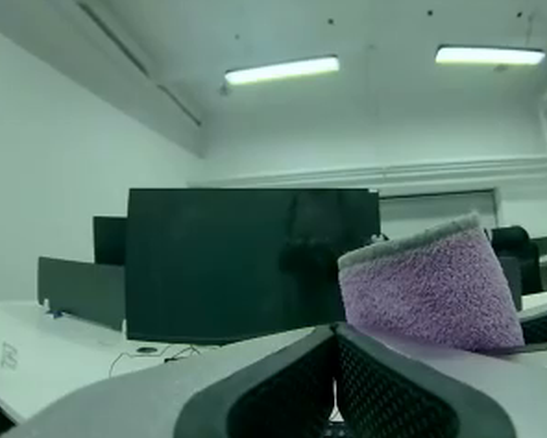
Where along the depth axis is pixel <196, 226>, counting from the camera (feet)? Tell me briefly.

Looks like 2.2 feet.

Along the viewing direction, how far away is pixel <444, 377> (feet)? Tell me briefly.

Around 0.2 feet.

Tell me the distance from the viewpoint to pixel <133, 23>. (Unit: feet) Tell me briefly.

That's 8.7 feet.

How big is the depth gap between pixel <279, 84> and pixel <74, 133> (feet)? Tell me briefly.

My estimate is 4.1 feet.

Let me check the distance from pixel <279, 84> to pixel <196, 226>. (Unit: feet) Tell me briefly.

Roughly 11.4 feet.

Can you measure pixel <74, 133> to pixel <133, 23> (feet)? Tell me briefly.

They're about 4.8 feet apart.

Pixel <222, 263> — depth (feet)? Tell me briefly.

I'd say 2.1 feet.

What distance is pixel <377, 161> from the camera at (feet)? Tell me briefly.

About 11.1 feet.

